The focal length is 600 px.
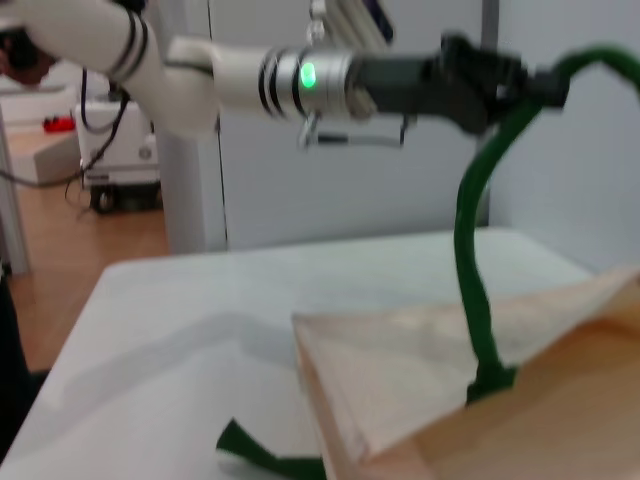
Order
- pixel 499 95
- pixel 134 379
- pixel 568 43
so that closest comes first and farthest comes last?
pixel 499 95 < pixel 134 379 < pixel 568 43

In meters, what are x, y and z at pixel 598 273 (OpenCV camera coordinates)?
(0.321, 0.038, 0.722)

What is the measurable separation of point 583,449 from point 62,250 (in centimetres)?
299.6

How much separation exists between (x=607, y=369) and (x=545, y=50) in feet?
1.540

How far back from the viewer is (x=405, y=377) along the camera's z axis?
1.658 feet

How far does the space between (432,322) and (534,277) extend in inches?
7.75

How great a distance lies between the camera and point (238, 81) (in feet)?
1.587

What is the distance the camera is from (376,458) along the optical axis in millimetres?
404

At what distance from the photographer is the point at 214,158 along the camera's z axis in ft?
2.830

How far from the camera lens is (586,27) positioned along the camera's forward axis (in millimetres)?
714

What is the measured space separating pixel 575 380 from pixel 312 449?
0.212m

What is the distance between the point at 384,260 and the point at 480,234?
171 millimetres

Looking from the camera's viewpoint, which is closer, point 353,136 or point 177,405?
point 177,405

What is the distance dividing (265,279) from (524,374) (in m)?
0.352

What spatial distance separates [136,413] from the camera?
0.488 m

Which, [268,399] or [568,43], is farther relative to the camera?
[568,43]

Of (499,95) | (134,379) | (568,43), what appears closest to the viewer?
(499,95)

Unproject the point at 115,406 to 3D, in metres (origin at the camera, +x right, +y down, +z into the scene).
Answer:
(-0.172, 0.135, 0.498)

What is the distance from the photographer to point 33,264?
2.833 metres

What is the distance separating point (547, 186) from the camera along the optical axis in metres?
0.803

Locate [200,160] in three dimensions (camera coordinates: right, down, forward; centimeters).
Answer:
(-17.9, -11.5, 86.0)

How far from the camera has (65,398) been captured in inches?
20.15
